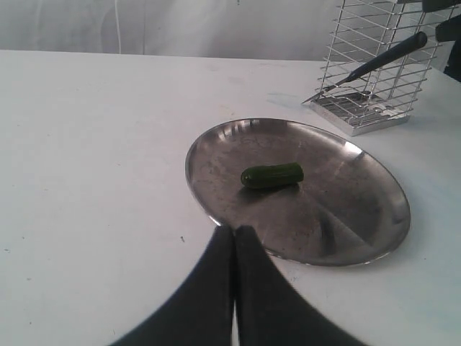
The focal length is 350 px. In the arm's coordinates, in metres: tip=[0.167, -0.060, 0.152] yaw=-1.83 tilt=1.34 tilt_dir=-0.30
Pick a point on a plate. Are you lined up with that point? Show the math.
Plate: at (344, 216)
Going straight down, the gripper lands: below the image
Error right in the image ≈ 0.155 m
Error up in the image ≈ 0.204 m
Image right, in the arm's axes = (cos(yaw), sin(yaw)) = (cos(-1.83), sin(-1.83)) = (-0.256, -0.967)
Image up, in the arm's axes = (-sin(yaw), cos(yaw)) = (0.967, -0.256)
Move = error right * image right + error up * image up = 0.155 * (-0.256, -0.967) + 0.204 * (0.967, -0.256) = (0.158, -0.202) m
Target = tip + move = (0.167, -0.060) + (0.158, -0.202) = (0.325, -0.262) m
Distance to move = sqrt(0.158^2 + (-0.202)^2) = 0.256 m
Lined up (within 0.02 m)? 0.256 >= 0.02, so no
